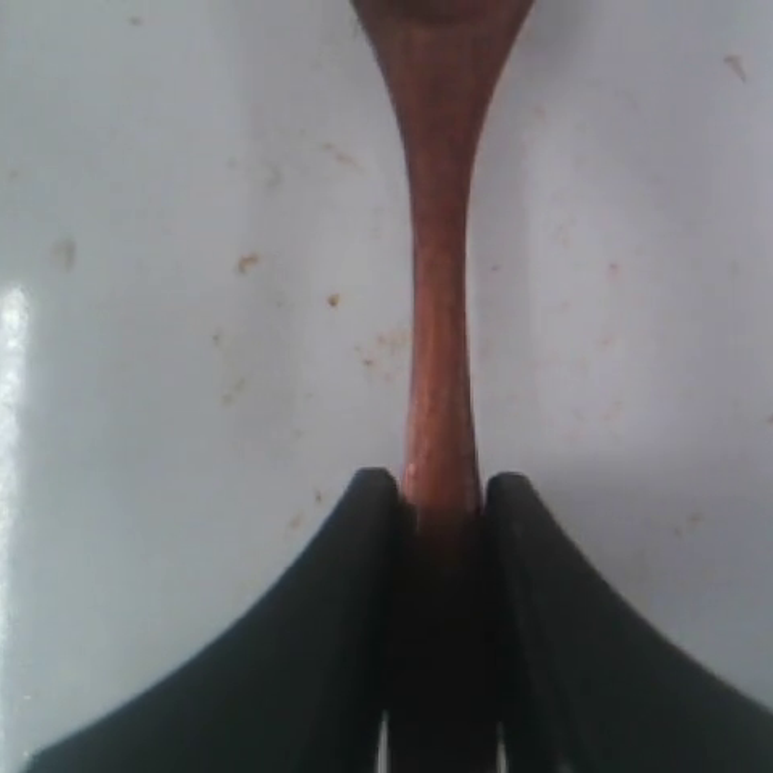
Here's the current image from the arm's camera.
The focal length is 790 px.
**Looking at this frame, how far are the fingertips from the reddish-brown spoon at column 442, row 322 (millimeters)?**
38

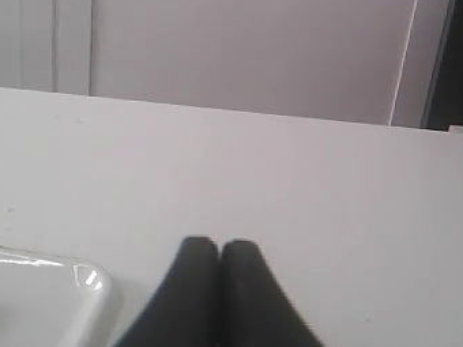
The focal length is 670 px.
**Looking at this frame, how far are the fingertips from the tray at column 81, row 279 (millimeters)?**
358

